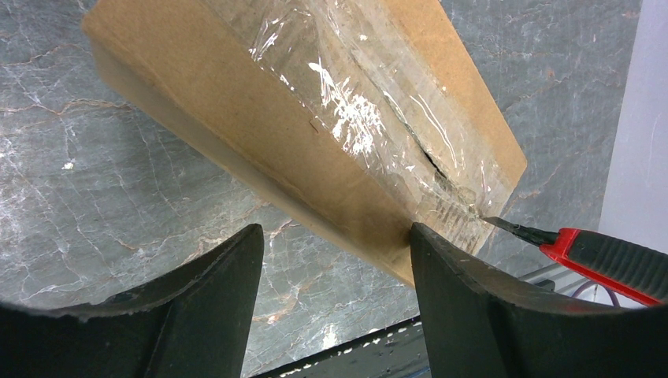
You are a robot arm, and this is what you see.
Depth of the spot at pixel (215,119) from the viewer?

9.3 centimeters

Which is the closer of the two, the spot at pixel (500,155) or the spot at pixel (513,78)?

the spot at pixel (500,155)

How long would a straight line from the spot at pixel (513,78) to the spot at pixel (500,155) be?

25.5 centimeters

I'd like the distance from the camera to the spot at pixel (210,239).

21.8 centimeters

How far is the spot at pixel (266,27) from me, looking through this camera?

9.4 centimeters

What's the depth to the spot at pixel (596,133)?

52.4 centimeters

